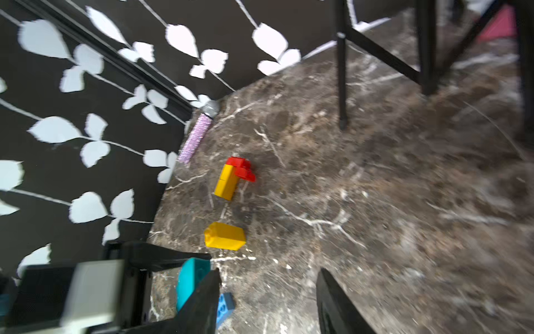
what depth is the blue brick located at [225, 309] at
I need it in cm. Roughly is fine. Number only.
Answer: 35
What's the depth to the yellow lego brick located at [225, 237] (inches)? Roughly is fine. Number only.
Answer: 14
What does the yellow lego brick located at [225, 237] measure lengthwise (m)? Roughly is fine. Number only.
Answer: 0.08
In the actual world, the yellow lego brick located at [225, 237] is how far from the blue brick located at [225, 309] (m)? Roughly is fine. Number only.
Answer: 0.12
